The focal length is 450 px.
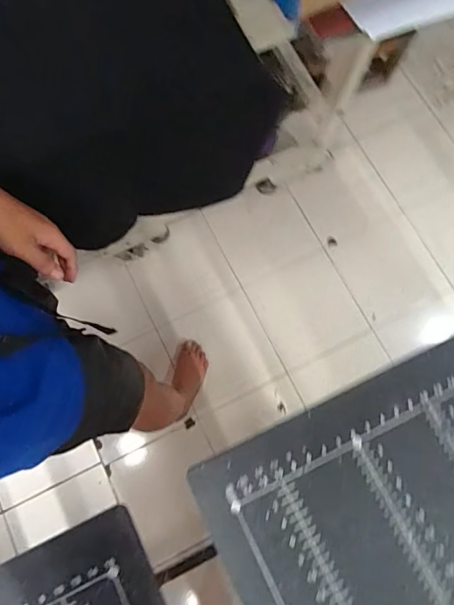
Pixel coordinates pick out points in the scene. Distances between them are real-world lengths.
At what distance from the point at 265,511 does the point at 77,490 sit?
1.002 m

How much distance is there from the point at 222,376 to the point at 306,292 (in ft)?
1.332

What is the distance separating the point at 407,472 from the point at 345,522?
9.3 centimetres

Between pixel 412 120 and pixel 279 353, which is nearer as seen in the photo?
pixel 279 353

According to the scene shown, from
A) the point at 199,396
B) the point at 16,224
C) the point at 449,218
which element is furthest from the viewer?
the point at 449,218

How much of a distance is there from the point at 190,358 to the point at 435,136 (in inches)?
48.64

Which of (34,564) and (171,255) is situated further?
(171,255)

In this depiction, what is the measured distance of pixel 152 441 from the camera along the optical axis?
4.514 ft

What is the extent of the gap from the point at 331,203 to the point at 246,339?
0.560m

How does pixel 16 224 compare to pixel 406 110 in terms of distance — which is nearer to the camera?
pixel 16 224

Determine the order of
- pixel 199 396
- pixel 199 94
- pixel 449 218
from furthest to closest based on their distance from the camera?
pixel 449 218
pixel 199 396
pixel 199 94

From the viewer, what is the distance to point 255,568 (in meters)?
0.508

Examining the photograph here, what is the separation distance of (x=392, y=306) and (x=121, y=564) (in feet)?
4.110

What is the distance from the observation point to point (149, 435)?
1.375m

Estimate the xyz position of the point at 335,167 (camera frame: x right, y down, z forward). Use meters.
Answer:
(0.369, -0.467, 1.559)

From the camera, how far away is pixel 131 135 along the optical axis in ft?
2.189

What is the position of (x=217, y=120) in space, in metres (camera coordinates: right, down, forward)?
(-0.016, -0.272, 0.665)

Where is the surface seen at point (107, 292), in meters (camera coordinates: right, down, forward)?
(-0.384, -0.032, 1.430)

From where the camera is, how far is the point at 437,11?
59.2cm

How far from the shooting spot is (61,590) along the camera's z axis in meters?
0.497

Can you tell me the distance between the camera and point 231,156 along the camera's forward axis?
0.696m

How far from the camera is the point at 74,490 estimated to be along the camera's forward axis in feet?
4.383

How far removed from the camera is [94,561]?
19.85 inches
